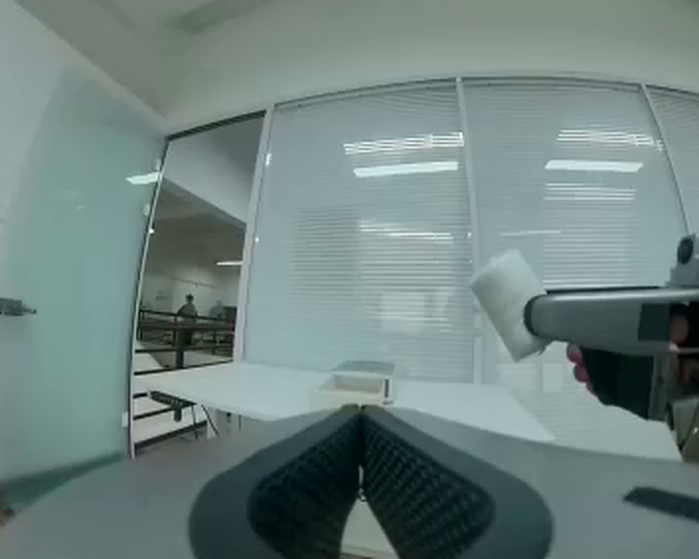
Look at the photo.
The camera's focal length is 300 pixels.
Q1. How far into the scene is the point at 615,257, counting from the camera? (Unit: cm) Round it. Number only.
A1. 95

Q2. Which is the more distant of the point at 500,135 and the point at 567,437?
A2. point at 500,135

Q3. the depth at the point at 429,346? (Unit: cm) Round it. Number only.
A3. 114

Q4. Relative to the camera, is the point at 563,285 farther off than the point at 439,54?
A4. No

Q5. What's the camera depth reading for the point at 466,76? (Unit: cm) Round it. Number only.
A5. 119

